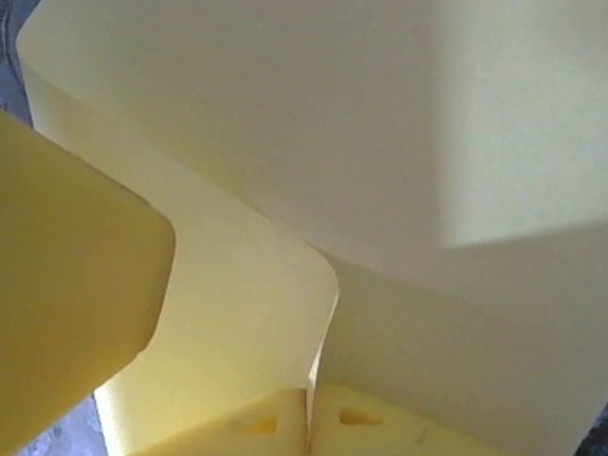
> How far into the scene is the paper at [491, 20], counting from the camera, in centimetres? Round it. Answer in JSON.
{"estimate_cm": 8}
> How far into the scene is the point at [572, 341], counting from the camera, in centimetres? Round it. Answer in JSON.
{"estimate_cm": 8}
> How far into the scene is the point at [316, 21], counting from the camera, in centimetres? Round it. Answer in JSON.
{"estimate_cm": 9}
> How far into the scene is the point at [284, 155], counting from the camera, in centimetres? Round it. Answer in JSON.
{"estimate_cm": 10}
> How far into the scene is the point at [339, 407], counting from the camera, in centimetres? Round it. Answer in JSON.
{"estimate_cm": 9}
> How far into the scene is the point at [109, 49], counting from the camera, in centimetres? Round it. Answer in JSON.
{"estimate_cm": 11}
